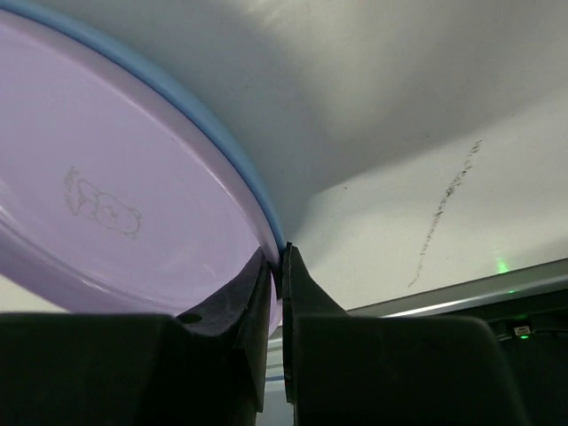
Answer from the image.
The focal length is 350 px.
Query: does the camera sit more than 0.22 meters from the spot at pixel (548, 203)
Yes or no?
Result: No.
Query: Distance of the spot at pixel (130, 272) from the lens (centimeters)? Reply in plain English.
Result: The camera is separated from the spot at pixel (130, 272) by 20.8 centimeters.
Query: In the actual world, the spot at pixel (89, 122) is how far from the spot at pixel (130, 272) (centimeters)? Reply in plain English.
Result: The spot at pixel (89, 122) and the spot at pixel (130, 272) sit about 10.4 centimeters from each other.
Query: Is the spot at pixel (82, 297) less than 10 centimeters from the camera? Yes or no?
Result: No.
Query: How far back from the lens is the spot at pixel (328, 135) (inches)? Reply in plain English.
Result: From the lens, the spot at pixel (328, 135) is about 5.6 inches away.
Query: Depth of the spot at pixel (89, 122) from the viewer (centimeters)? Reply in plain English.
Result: Looking through the camera, the spot at pixel (89, 122) is about 13.4 centimeters away.
